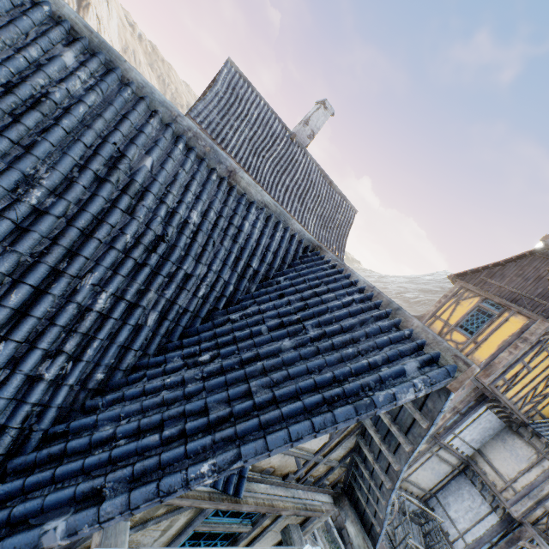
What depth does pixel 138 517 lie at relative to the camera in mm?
2934

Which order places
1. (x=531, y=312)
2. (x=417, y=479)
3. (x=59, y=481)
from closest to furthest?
(x=59, y=481) → (x=531, y=312) → (x=417, y=479)

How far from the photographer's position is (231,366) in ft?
9.40

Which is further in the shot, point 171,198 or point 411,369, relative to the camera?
point 171,198

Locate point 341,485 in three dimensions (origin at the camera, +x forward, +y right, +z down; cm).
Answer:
(468, 115, 359)

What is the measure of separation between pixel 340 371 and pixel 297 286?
5.35 ft

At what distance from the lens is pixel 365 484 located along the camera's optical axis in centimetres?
420

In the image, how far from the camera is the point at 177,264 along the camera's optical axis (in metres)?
3.39

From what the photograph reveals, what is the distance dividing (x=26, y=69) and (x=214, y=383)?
3.51 metres

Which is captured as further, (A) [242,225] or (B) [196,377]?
(A) [242,225]

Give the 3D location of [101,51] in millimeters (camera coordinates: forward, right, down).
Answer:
(3025, -1905, -2453)

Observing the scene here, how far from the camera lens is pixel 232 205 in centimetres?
405

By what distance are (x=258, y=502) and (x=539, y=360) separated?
12.0 m

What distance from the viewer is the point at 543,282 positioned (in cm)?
1065

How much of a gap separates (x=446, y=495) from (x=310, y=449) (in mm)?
13966

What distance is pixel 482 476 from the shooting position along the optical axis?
38.5ft

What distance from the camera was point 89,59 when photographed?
9.68 feet

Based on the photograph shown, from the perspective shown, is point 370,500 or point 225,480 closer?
point 225,480

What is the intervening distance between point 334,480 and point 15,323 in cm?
498

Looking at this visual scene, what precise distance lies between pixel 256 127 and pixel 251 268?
1038 centimetres

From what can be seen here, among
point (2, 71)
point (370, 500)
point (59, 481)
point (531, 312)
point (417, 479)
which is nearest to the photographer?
point (59, 481)

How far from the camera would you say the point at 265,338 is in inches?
123

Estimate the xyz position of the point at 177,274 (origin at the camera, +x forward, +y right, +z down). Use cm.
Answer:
(335, -118, 1)
